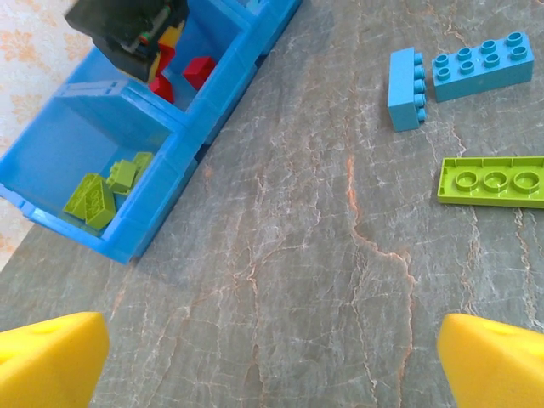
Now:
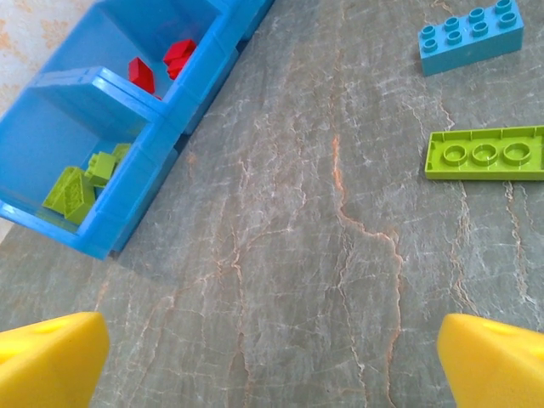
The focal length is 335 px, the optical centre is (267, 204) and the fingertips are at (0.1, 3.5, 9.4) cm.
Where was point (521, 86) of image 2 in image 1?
[531, 116]
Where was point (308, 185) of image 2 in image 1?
[322, 204]
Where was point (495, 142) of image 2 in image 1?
[506, 170]
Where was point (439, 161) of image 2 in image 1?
[451, 186]
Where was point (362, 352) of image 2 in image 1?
[374, 368]
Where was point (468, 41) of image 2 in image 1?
[480, 71]
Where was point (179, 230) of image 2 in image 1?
[195, 242]
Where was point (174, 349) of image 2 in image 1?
[190, 359]
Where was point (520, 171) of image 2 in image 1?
[530, 199]
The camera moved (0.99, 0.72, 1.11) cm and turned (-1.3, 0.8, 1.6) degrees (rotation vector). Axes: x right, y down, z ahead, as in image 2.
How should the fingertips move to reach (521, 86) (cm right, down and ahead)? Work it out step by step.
Same point in image 1: (531, 116)
Lens distortion: small
Without the rotation = (531, 116) rotated by (1.3, -0.8, -1.6) degrees = (523, 102)
Disparity in y = 102 - 86 = 16 px
Pixels from centre = 102 - 204 = -102 px
Depth = (focal length * move down - pixels from centre * move ahead) / disparity = (335 * 0.72 - (-102) * 1.11) / 16 = (241.2 - (-113.22)) / 16 = 354.42 / 16 = 22.2 cm
Right of the camera ≈ 17.0 cm
Down from the camera ≈ -7.9 cm
Offset = (right, down, depth) - fingertips = (17.0, -7.9, 22.2) - (0.1, 3.5, 9.4) = (16.9, -11.4, 12.8) cm
Would closing now pinch that exact spot? no
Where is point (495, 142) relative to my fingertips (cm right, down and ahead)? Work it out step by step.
Same point in image 1: (506, 170)
Lens distortion: small
Without the rotation = (506, 170) rotated by (1.3, -0.8, -1.6) degrees = (499, 156)
Disparity in y = 156 - 142 = 14 px
Pixels from centre = 156 - 204 = -48 px
Depth = (focal length * move down - pixels from centre * move ahead) / disparity = (335 * 0.72 - (-48) * 1.11) / 14 = (241.2 - (-53.28)) / 14 = 294.48 / 14 = 21.0 cm
Right of the camera ≈ 14.5 cm
Down from the camera ≈ -4.0 cm
Offset = (right, down, depth) - fingertips = (14.5, -4.0, 21.0) - (0.1, 3.5, 9.4) = (14.4, -7.5, 11.6) cm
Would closing now pinch that exact spot? no
